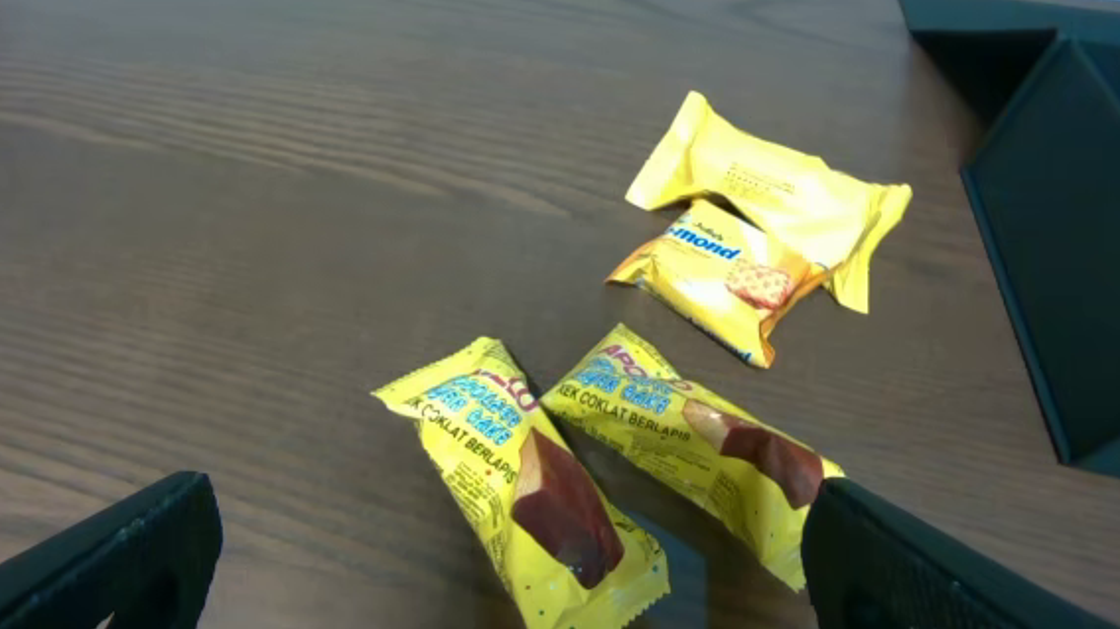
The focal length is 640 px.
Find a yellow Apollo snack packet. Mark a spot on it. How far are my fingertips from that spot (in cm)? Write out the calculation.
Where the fingertips would meet: at (501, 509), depth: about 9.5 cm
Yellow Apollo snack packet: at (829, 211), depth: about 27.9 cm
Forward = object depth - fingertip depth = 27.9 - 9.5 = 18.4 cm
Right of the fingertips: about 14.2 cm
Down from the fingertips: about -6.5 cm
Total distance = sqrt(forward^2 + right^2 + down^2) = sqrt(18.4^2 + 14.2^2 + (-6.5)^2) = 24.1 cm
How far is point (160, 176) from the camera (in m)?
0.33
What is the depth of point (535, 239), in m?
0.30
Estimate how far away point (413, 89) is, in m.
0.38
